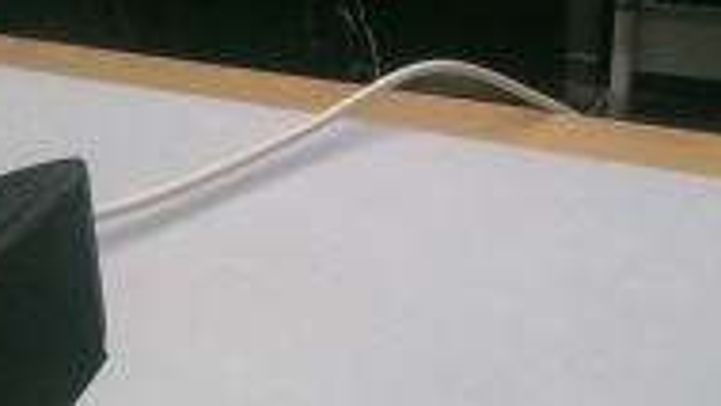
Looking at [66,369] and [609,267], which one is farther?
[609,267]

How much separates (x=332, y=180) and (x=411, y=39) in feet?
6.551

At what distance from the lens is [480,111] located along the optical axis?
505 millimetres

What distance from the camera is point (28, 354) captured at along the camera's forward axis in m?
0.079

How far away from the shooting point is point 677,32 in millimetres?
1701

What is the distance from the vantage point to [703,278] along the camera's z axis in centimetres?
32.8

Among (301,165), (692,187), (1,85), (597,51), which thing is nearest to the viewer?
(692,187)

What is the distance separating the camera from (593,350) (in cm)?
29.3

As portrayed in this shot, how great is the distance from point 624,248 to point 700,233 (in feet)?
0.126

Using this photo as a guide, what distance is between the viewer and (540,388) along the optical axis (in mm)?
278

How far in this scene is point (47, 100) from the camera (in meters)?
0.541

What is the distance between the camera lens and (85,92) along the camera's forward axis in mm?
548

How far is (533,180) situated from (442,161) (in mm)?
51

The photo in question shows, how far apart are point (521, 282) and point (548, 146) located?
0.143 m

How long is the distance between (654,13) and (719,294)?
60.40 inches

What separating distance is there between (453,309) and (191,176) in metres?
0.150

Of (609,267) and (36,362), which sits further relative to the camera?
(609,267)

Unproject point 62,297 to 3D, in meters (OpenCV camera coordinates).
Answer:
(-0.030, 0.009, 0.085)

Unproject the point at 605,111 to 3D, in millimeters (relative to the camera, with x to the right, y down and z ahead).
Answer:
(581, -216, 1924)

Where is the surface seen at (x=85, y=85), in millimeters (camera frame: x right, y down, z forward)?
(-187, -81, 563)

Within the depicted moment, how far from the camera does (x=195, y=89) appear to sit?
57.5 centimetres

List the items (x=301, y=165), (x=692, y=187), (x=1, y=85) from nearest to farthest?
(x=692, y=187), (x=301, y=165), (x=1, y=85)

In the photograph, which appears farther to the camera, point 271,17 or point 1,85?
point 271,17
